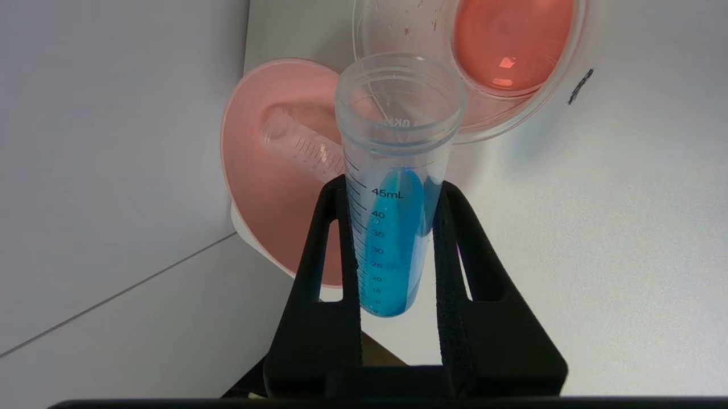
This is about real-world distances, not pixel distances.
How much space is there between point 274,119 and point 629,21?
213 millimetres

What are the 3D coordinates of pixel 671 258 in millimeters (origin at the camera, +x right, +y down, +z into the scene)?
(177, 32, 207)

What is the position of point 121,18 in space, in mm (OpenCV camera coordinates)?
(-148, -114, 225)

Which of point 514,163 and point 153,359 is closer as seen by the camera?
point 514,163

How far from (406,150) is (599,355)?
0.817ft

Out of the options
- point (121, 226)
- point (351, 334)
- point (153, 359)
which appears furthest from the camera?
point (153, 359)

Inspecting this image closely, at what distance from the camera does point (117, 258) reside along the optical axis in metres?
0.316

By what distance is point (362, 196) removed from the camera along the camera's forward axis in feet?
0.357

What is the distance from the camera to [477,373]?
65 millimetres

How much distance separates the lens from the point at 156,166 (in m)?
0.302

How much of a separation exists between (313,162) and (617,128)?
0.632 feet

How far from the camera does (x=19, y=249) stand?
0.245 meters

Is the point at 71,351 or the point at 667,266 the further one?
the point at 71,351

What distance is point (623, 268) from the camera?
0.729ft

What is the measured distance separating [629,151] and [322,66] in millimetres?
173

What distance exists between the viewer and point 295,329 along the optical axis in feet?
0.247

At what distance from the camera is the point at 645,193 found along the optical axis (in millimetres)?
202

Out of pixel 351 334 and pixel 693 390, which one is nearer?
pixel 351 334

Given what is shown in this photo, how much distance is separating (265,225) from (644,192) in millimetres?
246

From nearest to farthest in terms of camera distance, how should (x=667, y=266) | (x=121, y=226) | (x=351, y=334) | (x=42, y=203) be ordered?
(x=351, y=334), (x=667, y=266), (x=42, y=203), (x=121, y=226)

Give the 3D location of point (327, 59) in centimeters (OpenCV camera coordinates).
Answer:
(-2.5, -10.8, 27.7)

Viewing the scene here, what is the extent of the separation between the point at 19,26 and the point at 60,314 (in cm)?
22.3

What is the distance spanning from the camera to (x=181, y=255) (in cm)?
38.6
